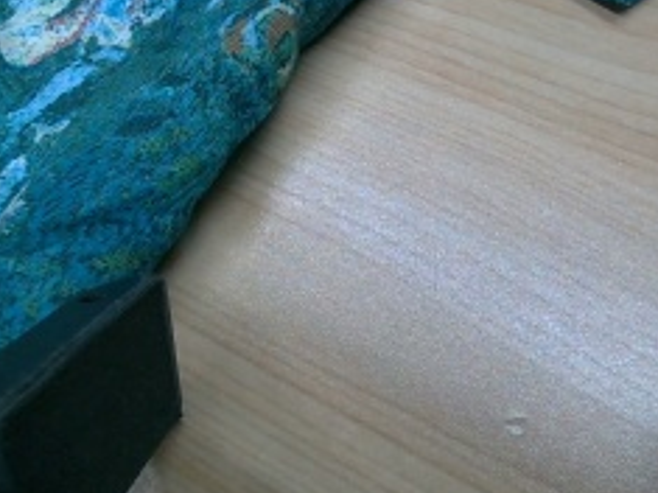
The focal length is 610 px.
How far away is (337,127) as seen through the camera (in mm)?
123

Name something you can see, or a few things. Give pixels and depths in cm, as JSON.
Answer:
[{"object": "shirt", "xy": [4, 99], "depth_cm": 13.0}]

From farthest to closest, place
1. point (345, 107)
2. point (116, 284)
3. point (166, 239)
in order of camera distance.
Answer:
point (345, 107) → point (166, 239) → point (116, 284)

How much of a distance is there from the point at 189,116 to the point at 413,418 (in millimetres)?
62

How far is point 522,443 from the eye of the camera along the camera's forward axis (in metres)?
0.090

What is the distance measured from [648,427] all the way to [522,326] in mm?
25

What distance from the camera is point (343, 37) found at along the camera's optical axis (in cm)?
13.4

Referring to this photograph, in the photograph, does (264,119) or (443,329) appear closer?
(443,329)

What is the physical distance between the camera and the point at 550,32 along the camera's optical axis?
0.128m

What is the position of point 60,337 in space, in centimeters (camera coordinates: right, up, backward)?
(-2.8, -1.0, -6.9)

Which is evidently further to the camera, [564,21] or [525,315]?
[564,21]

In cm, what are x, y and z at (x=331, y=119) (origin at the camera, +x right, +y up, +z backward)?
(0.1, 2.6, -12.4)

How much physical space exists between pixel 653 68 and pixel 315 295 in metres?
0.085

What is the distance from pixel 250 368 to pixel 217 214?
0.031m

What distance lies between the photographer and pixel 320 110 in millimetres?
125

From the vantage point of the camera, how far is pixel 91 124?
109 millimetres

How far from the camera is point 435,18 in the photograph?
0.440ft

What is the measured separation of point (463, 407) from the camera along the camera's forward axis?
0.094 metres
